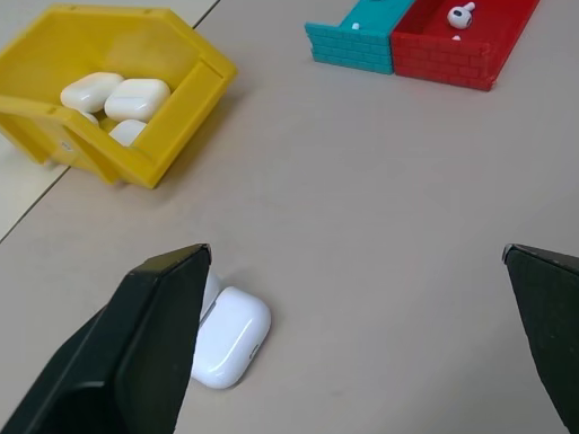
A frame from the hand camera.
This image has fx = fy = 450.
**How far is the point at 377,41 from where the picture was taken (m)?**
About 0.307 m.

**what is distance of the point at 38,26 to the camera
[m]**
About 0.362 m.

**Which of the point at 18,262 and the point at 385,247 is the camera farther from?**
The point at 18,262.

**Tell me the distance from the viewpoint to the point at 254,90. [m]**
About 0.368 m.

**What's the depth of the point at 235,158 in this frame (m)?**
About 0.326 m.

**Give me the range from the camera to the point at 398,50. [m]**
About 0.302 m.

